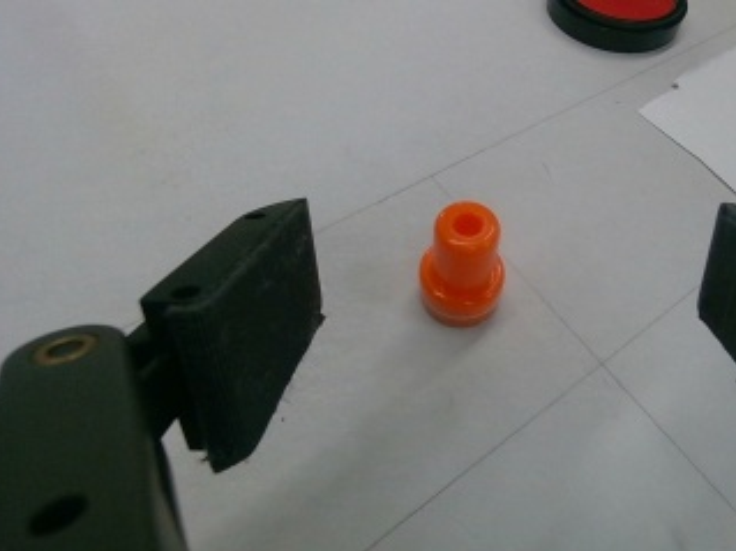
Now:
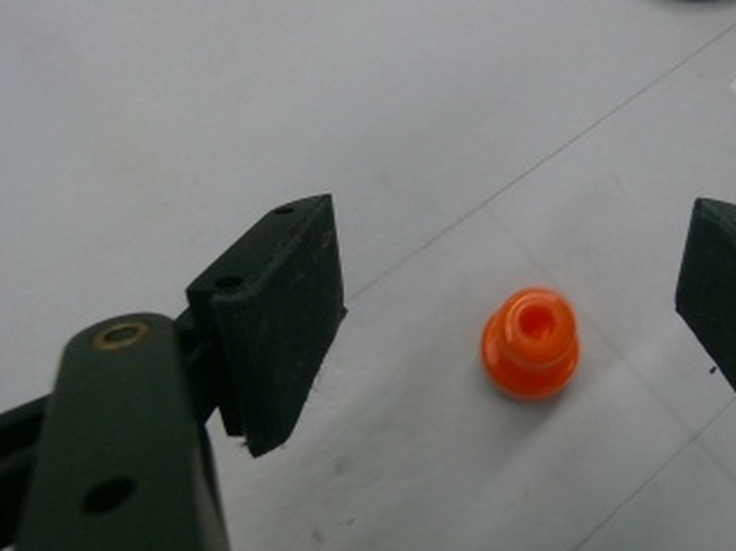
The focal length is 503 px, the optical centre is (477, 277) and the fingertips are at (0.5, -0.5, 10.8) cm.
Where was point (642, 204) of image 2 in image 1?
[566, 187]
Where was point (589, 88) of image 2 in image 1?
[526, 102]
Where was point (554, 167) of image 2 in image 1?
[494, 154]
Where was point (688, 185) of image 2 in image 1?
[604, 177]
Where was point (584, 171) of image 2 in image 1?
[519, 159]
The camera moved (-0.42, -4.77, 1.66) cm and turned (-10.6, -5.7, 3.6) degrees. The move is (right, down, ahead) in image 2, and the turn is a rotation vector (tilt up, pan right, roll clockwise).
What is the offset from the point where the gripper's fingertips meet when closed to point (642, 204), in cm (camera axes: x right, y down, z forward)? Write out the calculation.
Match in image 1: (566, 187)
Lens distortion: small
Corrected for the turn = (566, 187) rotated by (10.6, 5.7, -3.6) degrees = (616, 75)
Shift in y = 75 - 204 = -129 px
Pixels from centre = 75 - 277 = -202 px
Depth = (focal length × move down - pixels from centre × move ahead) / shift = (503 × (-4.77) - (-202) × 1.66) / (-129) = (-2399.31 - (-335.32)) / (-129) = -2063.99 / (-129) = 16.0 cm
Right of the camera = (x - centre x) × depth / focal length = (642 - 477) × 16.0 / 503 = 5.2 cm
Down from the camera = (y - centre y) × depth / focal length = (204 - 277) × 16.0 / 503 = -2.3 cm
From the fingertips = (right, down, depth) - fingertips = (5.2, -2.3, 16.0) - (0.5, -0.5, 10.8) = (4.7, -1.8, 5.2) cm
Between the fingers? no
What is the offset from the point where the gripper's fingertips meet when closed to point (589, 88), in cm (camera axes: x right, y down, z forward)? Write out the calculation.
Match in image 1: (526, 102)
Lens distortion: small
Corrected for the turn = (526, 102) rotated by (10.6, 5.7, -3.6) degrees = (569, -19)
Shift in y = -19 - 88 = -107 px
Pixels from centre = -19 - 277 = -296 px
Depth = (focal length × move down - pixels from centre × move ahead) / shift = (503 × (-4.77) - (-296) × 1.66) / (-107) = (-2399.31 - (-491.36)) / (-107) = -1907.95 / (-107) = 17.8 cm
Right of the camera = (x - centre x) × depth / focal length = (589 - 477) × 17.8 / 503 = 4.0 cm
Down from the camera = (y - centre y) × depth / focal length = (88 - 277) × 17.8 / 503 = -6.7 cm
From the fingertips = (right, down, depth) - fingertips = (4.0, -6.7, 17.8) - (0.5, -0.5, 10.8) = (3.5, -6.2, 7.0) cm
Between the fingers? no
